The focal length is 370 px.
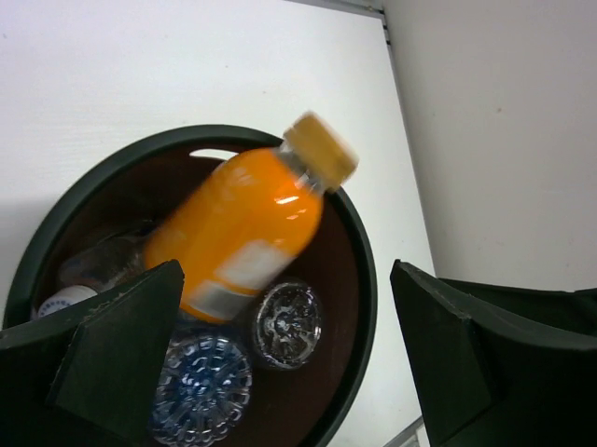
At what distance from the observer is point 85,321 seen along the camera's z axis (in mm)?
86

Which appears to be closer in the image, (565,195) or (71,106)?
(71,106)

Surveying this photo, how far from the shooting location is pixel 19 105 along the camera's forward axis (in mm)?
341

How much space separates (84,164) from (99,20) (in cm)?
16.1

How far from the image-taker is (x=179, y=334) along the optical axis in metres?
0.203

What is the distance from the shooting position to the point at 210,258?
0.192 meters

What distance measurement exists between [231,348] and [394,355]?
1.449 ft

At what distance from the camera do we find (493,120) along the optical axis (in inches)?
23.00

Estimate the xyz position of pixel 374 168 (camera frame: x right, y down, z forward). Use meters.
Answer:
(0.120, -0.093, 0.608)

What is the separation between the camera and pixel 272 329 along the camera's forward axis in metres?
0.237

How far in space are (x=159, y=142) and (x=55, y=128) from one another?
255mm

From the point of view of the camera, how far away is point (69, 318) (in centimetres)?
8.8

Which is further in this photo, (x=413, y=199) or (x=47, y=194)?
(x=413, y=199)

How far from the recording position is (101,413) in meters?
0.091

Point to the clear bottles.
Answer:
[201, 392]

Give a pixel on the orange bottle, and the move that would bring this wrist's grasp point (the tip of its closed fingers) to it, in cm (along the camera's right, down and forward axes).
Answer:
(238,228), offset (-2.6, -1.6, 3.7)

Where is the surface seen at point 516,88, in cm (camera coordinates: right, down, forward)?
(32.4, -20.6, 54.7)

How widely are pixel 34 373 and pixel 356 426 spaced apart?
21.73 inches

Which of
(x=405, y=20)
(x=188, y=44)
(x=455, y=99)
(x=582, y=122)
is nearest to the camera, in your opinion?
(x=188, y=44)
